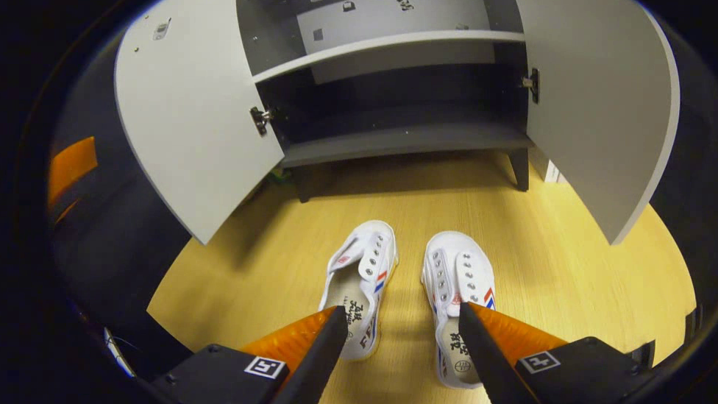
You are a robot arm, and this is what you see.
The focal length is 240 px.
the spot at pixel (356, 357) vs the spot at pixel (501, 101), which is further away
1) the spot at pixel (501, 101) 2) the spot at pixel (356, 357)
Answer: 1)
How far do you reckon the spot at pixel (356, 357) is from the spot at pixel (499, 364)?
1) 0.414 metres 2) 0.204 metres
Answer: 2)
depth from camera for the spot at pixel (499, 364)
1) 0.061 metres 2) 0.034 metres
Answer: 1)
How far is the spot at pixel (309, 270) from where the picture was taken?
1) 0.188 metres 2) 0.048 metres 3) 0.095 metres 4) 0.370 metres
Answer: 4)
Range to the spot at pixel (548, 187)?
1) 0.660 metres 2) 0.357 metres 3) 0.193 metres
Answer: 2)
State how much farther from the camera the spot at pixel (335, 96) is than the spot at pixel (491, 208).
1) 0.280 metres 2) 0.180 metres 3) 0.116 metres
Answer: 1)
